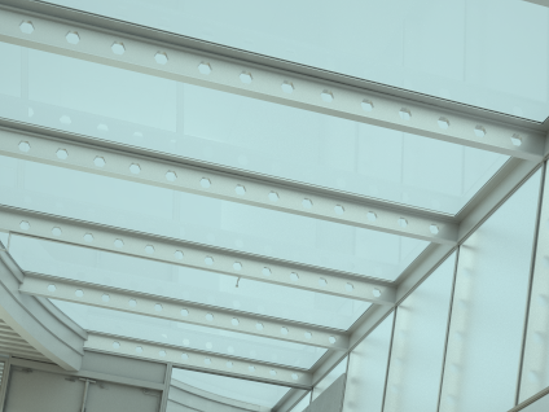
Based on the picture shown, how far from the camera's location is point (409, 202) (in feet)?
34.3

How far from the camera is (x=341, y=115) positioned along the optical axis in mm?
8809

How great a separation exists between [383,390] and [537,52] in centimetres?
446

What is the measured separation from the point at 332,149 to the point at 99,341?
6.03 metres

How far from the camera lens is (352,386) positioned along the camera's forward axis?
13.0m

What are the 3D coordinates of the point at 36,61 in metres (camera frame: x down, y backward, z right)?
(-0.96, -9.07, -1.72)

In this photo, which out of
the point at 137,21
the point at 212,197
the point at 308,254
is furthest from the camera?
the point at 308,254

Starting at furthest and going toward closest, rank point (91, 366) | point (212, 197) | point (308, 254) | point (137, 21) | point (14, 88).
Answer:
1. point (91, 366)
2. point (308, 254)
3. point (212, 197)
4. point (14, 88)
5. point (137, 21)

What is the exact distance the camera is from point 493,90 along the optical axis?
874 cm

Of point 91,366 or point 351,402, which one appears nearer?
point 351,402

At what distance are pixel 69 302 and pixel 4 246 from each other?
1.57 meters

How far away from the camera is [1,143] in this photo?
9.92 meters

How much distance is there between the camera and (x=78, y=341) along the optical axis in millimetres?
14506

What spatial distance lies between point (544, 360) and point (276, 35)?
287 cm

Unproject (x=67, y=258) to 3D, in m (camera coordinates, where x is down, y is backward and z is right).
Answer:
(0.56, -12.51, -2.21)

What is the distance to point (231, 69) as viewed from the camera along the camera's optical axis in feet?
28.5

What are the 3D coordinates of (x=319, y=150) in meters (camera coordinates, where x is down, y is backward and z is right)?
(-0.41, -9.81, 0.37)

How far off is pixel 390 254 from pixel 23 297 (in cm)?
432

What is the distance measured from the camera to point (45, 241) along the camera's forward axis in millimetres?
12159

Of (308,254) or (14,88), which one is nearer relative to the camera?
(14,88)

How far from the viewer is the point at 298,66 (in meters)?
8.73

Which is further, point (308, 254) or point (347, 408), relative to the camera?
point (347, 408)

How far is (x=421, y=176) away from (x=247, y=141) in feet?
4.89
